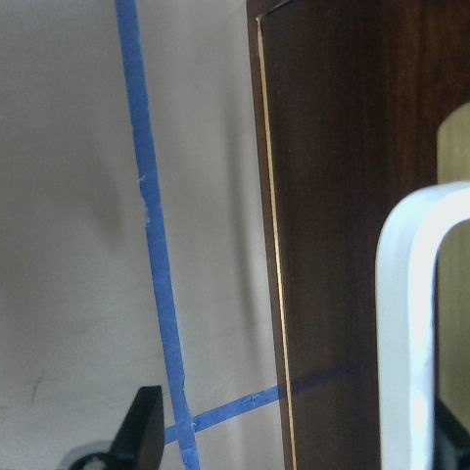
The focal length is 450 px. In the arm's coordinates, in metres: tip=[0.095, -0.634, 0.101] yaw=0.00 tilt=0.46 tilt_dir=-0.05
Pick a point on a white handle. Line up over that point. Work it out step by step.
White handle: pixel (407, 324)
Where the gripper would land: (183, 317)
Error right in the image ≈ 0.011 m
Error up in the image ≈ 0.040 m
Image right, in the arm's axes = (cos(yaw), sin(yaw)) = (cos(0.00), sin(0.00)) = (1.000, 0.000)
Image up, in the arm's axes = (-sin(yaw), cos(yaw)) = (0.000, 1.000)
Move = error right × image right + error up × image up = 0.011 × (1.000, 0.000) + 0.040 × (0.000, 1.000) = (0.011, 0.040) m
New position = tip + move = (0.095, -0.634) + (0.011, 0.040) = (0.106, -0.594) m
Length of the move = √(0.011² + 0.040²) = 0.041 m
Lined up already (within 0.02 m)? 0.041 ≥ 0.02, so no
